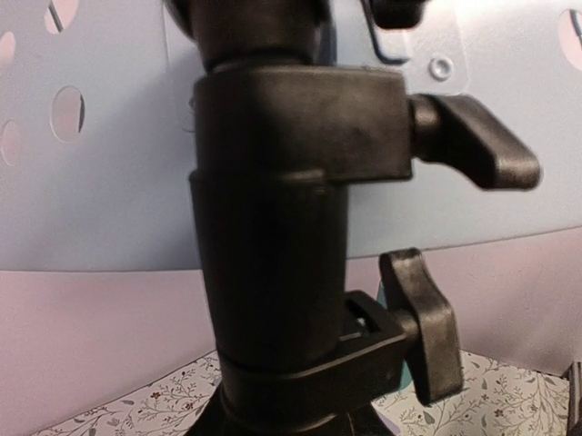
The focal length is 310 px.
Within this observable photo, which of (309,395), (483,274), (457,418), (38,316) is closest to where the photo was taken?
(309,395)

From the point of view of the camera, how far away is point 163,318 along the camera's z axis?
0.549 m

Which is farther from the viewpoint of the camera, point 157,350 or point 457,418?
point 157,350

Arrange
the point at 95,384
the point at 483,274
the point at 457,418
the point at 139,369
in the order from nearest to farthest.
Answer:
1. the point at 457,418
2. the point at 95,384
3. the point at 139,369
4. the point at 483,274

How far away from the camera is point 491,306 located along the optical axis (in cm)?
55.0

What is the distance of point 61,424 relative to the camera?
370 millimetres

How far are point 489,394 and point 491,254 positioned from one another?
28.0cm

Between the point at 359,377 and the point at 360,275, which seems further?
the point at 360,275

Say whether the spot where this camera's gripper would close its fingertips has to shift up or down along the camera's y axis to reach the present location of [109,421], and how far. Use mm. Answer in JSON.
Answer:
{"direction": "down", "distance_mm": 318}

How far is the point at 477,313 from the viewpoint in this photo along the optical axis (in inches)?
22.57

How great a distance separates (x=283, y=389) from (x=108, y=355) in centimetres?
57.3

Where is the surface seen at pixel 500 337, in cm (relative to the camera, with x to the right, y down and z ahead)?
(47.1, 27.4, 54.0)

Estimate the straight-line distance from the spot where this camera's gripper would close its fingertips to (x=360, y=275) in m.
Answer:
0.718

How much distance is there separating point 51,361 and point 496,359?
90.0 cm

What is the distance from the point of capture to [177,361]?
22.74 inches

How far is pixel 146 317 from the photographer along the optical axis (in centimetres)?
52.3

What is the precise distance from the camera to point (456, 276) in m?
0.600

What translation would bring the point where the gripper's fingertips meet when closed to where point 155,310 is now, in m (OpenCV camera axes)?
(-0.253, 0.131, 0.441)

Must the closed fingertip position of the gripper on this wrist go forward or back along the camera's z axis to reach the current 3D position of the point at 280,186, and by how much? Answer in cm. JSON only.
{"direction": "back", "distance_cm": 4.8}

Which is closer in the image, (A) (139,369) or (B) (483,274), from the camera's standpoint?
(A) (139,369)

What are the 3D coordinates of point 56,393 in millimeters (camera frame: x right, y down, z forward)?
(-412, 320, 381)

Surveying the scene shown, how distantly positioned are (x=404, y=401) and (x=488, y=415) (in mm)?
161

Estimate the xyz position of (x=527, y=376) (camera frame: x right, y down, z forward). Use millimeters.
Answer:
(485, 329, 438)

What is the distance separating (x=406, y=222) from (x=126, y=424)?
22.80 inches

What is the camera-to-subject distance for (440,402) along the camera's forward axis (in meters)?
0.439

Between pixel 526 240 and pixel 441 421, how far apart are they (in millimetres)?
372

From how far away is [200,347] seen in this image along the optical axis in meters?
0.622
